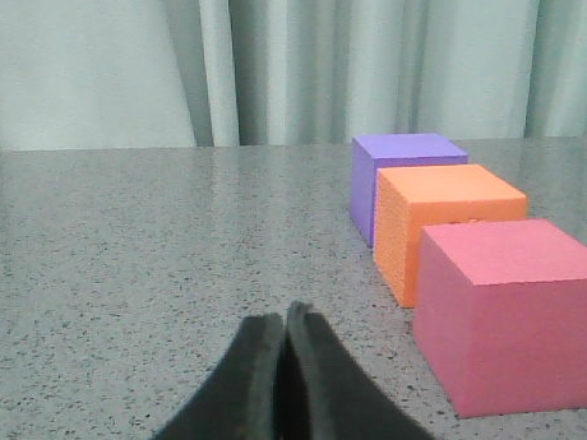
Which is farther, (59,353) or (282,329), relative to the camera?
(59,353)

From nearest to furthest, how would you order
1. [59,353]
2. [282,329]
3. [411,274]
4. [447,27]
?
[282,329] < [59,353] < [411,274] < [447,27]

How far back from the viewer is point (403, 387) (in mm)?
268

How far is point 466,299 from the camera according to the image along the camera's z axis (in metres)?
0.237

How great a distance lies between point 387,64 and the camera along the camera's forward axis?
0.643m

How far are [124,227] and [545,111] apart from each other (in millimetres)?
483

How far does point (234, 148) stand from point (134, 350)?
0.366 metres

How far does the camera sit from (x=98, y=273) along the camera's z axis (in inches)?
14.57

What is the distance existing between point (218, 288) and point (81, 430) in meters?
0.123

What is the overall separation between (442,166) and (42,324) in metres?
0.236

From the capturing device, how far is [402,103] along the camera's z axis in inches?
26.78

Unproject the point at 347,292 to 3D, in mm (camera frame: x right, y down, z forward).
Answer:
(30, 40, 346)

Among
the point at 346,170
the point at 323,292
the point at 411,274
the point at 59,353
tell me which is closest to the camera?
the point at 59,353

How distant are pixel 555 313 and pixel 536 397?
0.037 m

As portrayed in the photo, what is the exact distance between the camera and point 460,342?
246mm

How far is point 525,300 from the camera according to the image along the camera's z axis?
0.234m

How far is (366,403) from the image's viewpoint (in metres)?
0.085

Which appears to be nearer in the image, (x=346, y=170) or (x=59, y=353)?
(x=59, y=353)

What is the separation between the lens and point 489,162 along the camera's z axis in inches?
23.11

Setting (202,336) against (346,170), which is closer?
(202,336)

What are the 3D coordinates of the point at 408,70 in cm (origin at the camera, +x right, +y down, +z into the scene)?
(12.4, -16.0, 67.1)

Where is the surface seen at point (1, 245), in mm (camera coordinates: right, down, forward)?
(-191, 17, 409)

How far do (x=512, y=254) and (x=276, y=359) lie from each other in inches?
6.91
